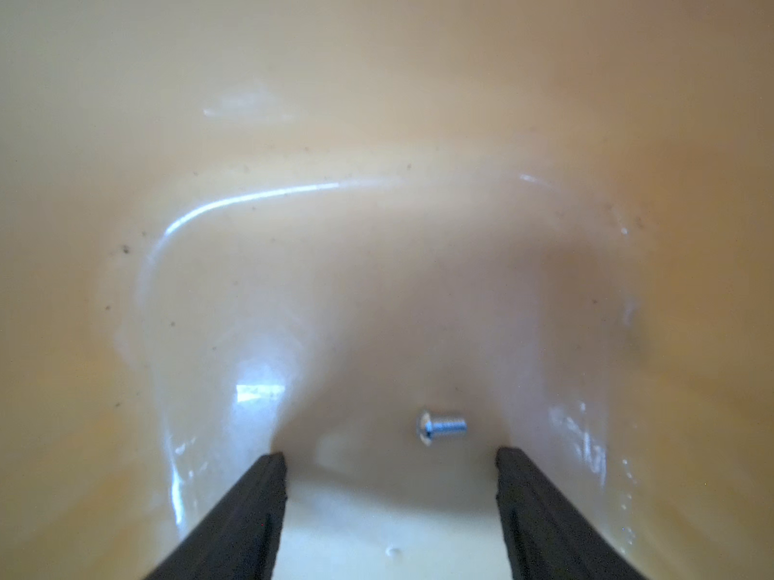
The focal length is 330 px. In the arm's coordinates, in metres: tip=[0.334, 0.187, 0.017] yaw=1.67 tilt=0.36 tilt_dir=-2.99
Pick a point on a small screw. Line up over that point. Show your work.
Small screw: pixel (433, 426)
Spot straight below the gripper: (389, 460)
Offset right in the picture: about 0.013 m
Offset up in the picture: about 0.011 m
Picture right, in the arm's axes = (cos(yaw), sin(yaw)) = (cos(1.67), sin(1.67)) = (-0.099, 0.995)
Picture up, in the arm's axes = (-sin(yaw), cos(yaw)) = (-0.995, -0.099)
Move = offset right * picture right + offset up * picture up = 0.013 * (-0.099, 0.995) + 0.011 * (-0.995, -0.099) = (-0.012, 0.012) m
New position = tip + move = (0.334, 0.187) + (-0.012, 0.012) = (0.322, 0.199) m
Distance to move = sqrt((-0.012)^2 + 0.012^2) = 0.017 m
Lined up before the move (within 0.02 m)? 0.017 < 0.02, so yes
